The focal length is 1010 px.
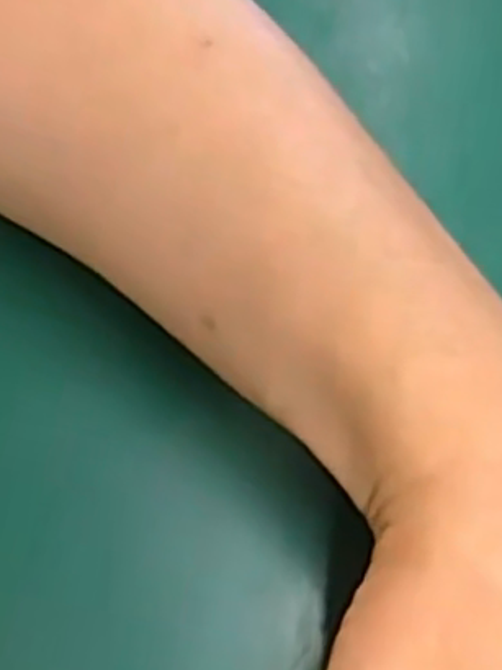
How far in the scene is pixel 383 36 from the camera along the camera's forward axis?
35.8cm

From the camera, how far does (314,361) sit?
0.219 metres

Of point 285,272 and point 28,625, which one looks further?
point 28,625

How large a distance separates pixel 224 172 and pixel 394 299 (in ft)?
0.164

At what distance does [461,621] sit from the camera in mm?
184

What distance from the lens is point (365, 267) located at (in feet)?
0.723

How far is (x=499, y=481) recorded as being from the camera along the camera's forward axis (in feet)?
0.646

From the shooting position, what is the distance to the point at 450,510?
0.645 feet

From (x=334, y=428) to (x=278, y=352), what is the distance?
2.1cm

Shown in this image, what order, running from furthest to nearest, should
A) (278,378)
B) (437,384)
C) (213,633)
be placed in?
1. (213,633)
2. (278,378)
3. (437,384)

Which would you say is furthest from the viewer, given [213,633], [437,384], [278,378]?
[213,633]

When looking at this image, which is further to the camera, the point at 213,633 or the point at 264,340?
the point at 213,633

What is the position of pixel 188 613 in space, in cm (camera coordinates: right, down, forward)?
(-1.5, 7.0, 26.6)

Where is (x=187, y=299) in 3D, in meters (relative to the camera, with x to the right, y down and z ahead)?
(-0.015, -0.009, 0.243)

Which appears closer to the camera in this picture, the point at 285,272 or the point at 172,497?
the point at 285,272

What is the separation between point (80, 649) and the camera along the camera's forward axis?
0.863 feet

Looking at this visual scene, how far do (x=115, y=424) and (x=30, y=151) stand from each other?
7.8cm

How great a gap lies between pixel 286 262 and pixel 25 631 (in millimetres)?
116

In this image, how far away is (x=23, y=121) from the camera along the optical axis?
0.252 meters

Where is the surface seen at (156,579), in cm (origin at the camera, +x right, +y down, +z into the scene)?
(-2.4, 6.2, 27.0)

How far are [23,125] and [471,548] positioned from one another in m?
0.148

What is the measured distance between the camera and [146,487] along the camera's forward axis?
10.96 inches

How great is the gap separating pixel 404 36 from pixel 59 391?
0.178 meters
